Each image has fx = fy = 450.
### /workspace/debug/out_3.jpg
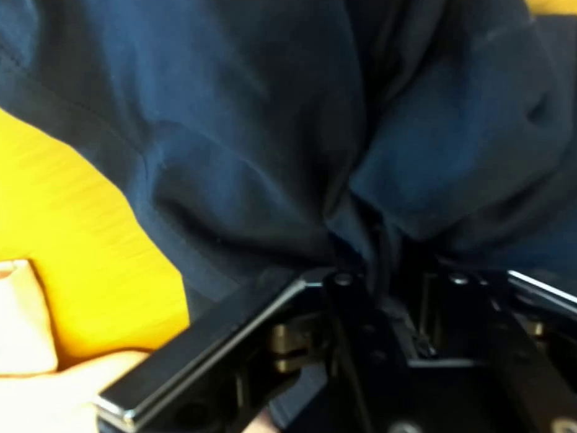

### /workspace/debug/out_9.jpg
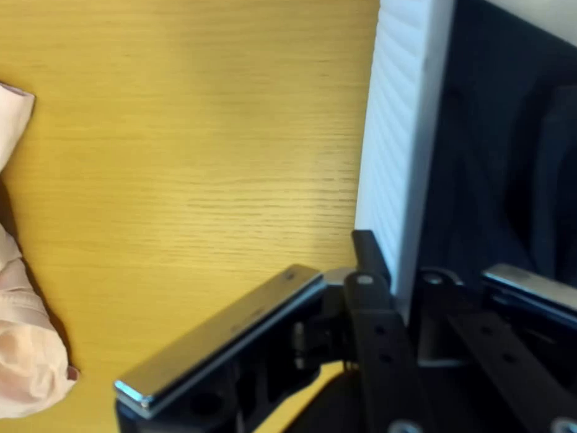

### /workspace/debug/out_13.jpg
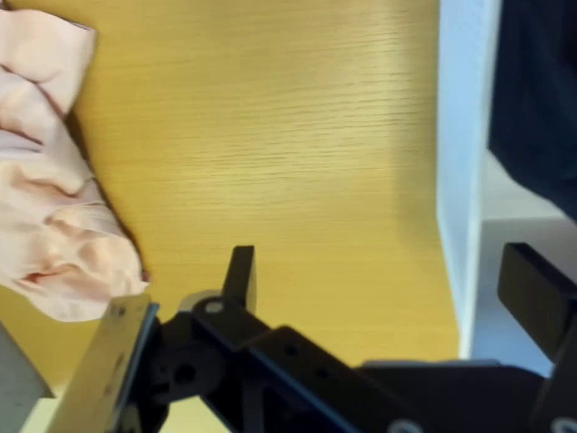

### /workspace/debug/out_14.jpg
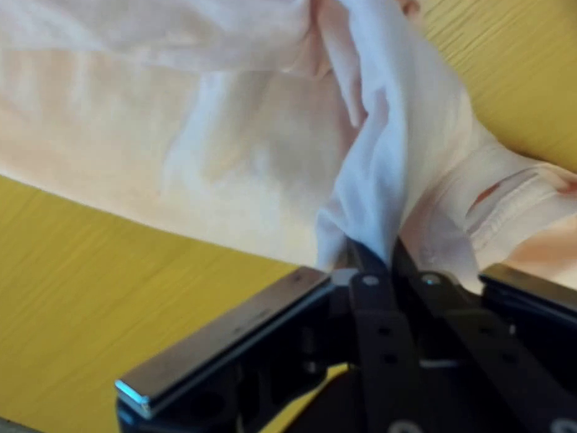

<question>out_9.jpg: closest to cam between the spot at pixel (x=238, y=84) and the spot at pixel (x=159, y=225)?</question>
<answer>the spot at pixel (x=238, y=84)</answer>
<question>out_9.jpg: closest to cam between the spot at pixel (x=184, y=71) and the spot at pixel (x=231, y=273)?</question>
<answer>the spot at pixel (x=184, y=71)</answer>
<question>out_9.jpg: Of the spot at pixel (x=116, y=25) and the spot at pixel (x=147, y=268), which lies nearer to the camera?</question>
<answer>the spot at pixel (x=116, y=25)</answer>
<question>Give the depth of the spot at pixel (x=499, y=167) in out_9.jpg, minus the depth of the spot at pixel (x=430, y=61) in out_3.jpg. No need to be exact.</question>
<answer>5 in</answer>
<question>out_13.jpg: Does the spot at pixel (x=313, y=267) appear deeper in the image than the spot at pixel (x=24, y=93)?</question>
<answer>yes</answer>
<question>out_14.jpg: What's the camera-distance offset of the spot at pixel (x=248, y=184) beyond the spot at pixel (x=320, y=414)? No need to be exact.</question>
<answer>7 in</answer>
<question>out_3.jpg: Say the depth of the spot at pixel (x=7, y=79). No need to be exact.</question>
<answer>6 in</answer>
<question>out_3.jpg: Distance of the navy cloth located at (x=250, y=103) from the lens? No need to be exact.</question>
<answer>5 in</answer>
